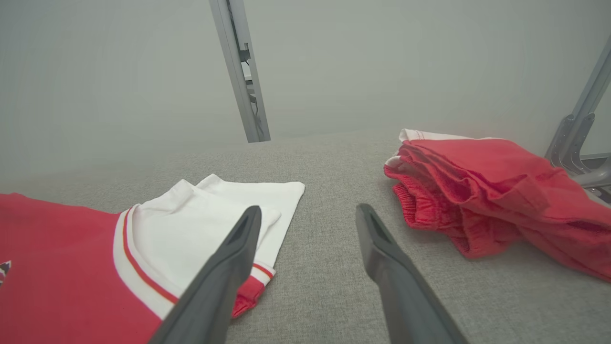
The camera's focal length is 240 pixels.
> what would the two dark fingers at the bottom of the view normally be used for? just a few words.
gripping and picking things up
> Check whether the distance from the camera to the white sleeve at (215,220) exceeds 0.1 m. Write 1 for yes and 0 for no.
1
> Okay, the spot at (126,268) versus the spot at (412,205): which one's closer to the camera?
spot at (126,268)
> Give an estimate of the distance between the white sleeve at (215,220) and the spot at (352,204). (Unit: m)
0.132
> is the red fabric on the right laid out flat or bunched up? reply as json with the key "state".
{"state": "bunched up"}
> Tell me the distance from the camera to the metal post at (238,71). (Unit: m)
0.600
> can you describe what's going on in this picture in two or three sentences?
a dark two-fingered gripper is held open over a grey, fabric-like surface. there's red and white clothing or cloth on the left and a crumpled red pile on the right. behind them is a plain pale wall or panel, with metal posts or frame parts in view.
